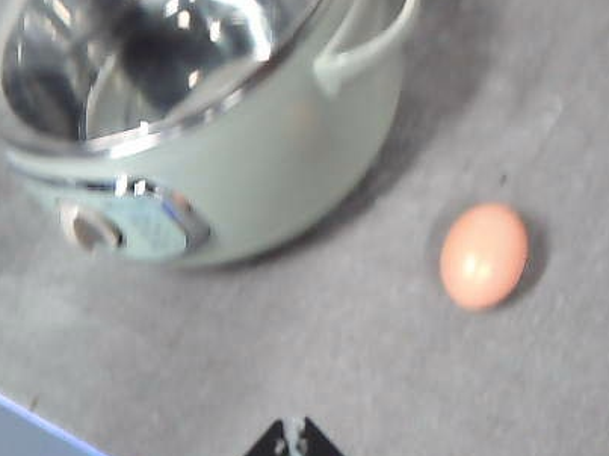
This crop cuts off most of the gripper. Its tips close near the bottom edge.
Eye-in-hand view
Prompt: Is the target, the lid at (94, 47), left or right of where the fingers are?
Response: left

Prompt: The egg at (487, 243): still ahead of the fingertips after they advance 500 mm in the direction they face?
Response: no

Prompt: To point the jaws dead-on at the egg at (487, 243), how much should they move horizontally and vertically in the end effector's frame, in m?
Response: right by 0.101 m; down by 0.025 m

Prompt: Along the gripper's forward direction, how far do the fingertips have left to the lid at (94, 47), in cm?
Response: about 40.0 cm

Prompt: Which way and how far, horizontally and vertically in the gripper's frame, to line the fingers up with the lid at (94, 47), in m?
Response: left by 0.139 m; up by 0.068 m

